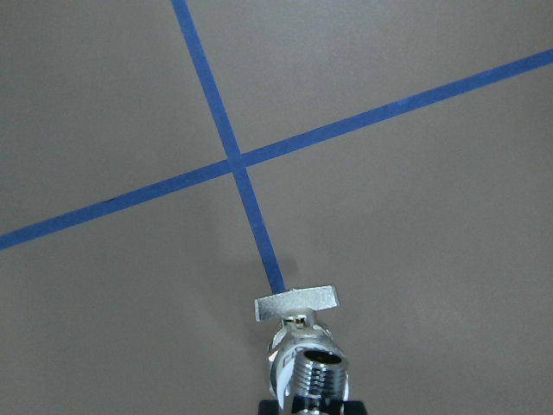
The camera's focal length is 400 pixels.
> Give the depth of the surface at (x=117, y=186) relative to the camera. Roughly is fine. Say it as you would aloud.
twenty-eight centimetres
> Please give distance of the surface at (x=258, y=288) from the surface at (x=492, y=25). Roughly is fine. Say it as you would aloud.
twenty-five centimetres
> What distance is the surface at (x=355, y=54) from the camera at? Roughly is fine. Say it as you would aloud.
twenty-nine centimetres
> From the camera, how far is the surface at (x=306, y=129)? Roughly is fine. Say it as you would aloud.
twenty-eight centimetres
